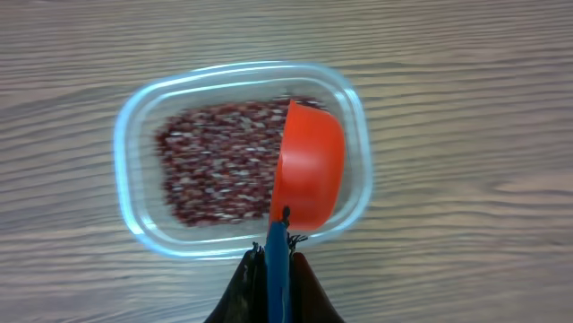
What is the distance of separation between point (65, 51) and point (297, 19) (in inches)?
8.09

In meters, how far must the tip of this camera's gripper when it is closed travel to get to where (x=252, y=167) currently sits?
0.14

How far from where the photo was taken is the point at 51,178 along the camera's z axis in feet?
0.80

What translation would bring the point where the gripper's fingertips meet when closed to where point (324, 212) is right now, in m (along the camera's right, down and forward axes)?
(0.017, -0.014, 0.024)

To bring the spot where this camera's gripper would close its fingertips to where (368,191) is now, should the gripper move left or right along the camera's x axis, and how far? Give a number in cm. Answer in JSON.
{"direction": "right", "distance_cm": 5.4}

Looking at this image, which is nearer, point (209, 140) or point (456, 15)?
point (209, 140)

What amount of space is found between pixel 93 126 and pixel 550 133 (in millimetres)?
413

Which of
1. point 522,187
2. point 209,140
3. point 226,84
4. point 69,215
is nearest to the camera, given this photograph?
point 226,84

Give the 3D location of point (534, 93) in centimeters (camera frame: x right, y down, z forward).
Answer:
(23.6, -6.2, 27.1)

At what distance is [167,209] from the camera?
0.719 feet

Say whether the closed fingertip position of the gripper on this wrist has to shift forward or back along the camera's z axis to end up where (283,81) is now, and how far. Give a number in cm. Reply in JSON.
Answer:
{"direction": "forward", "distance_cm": 10.2}

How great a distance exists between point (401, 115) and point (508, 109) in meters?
0.10

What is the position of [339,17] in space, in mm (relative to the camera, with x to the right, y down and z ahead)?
(51, -130, 265)

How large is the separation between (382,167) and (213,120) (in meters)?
0.15

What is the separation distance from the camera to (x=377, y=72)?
10.40 inches

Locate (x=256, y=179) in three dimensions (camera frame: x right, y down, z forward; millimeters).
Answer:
(-21, 15, 226)

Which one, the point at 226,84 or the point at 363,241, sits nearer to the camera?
the point at 226,84

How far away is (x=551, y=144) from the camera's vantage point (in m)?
0.27

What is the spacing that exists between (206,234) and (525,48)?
0.34 meters

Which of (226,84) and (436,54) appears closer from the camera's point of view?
(226,84)

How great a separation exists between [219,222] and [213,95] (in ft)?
0.31

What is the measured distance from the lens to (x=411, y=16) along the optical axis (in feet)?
0.88

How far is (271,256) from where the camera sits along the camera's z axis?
79 mm

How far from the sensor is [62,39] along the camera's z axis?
251 mm

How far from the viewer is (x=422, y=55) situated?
268mm

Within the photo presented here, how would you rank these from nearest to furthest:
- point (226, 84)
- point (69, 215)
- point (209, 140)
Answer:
point (226, 84) < point (209, 140) < point (69, 215)

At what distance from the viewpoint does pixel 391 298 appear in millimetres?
253
